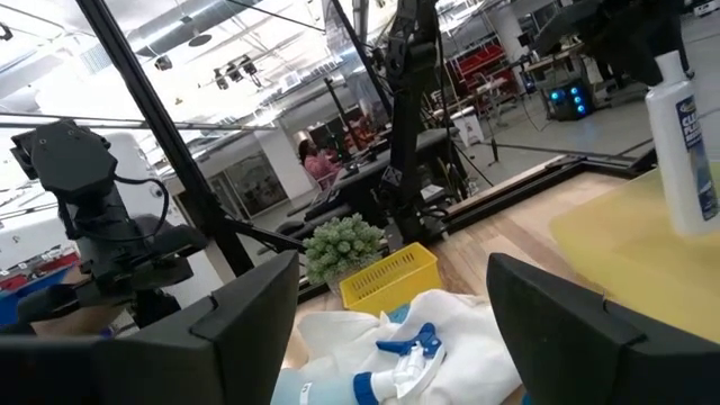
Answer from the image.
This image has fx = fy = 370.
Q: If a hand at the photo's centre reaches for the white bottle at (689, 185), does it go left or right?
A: right
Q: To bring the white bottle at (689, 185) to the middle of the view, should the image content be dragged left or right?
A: left
